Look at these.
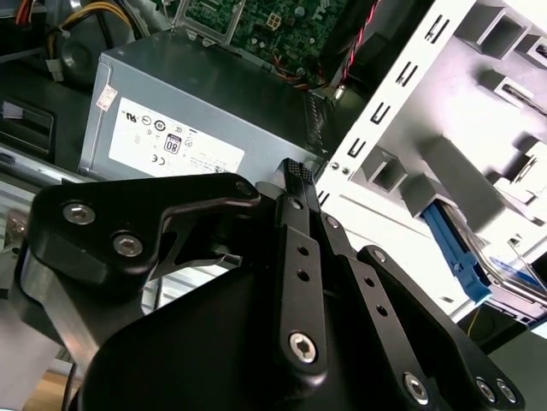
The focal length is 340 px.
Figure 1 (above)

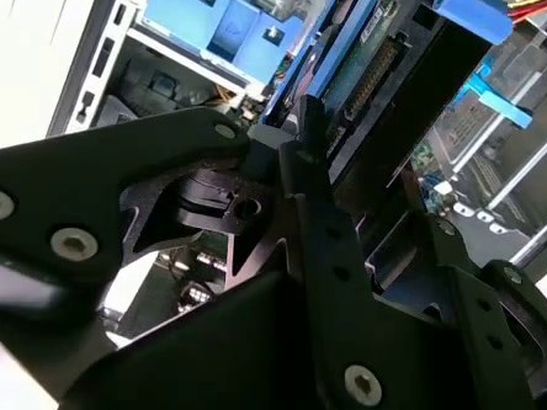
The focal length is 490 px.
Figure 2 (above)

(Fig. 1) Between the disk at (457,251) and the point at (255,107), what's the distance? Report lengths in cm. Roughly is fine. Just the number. 22
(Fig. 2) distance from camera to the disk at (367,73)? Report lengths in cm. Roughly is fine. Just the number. 13
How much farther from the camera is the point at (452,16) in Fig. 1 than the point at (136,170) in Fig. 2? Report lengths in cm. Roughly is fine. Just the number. 6
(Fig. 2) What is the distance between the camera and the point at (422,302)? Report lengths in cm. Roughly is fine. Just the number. 11
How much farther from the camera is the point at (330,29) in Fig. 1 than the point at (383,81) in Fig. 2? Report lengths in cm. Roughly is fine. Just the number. 17
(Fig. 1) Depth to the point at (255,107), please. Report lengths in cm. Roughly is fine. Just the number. 22
